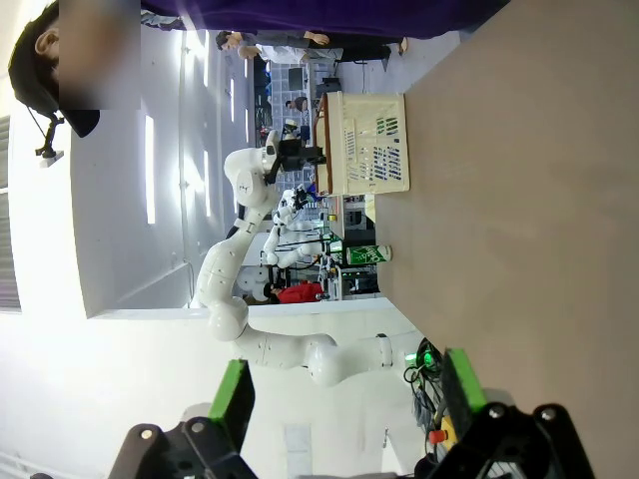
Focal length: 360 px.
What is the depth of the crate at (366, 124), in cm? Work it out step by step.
Real span ≈ 17.5 cm
Edges: (331, 144), (406, 140)
Span in pixels = sqrt((406 - 331)^2 + (144 - 140)^2) = 75 px
Depth = focal length * real span / span in pixels = 360 * 17.5 / 75 = 84.0 cm
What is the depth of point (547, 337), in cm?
36.0
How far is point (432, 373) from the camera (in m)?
0.931
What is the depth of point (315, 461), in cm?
149.8
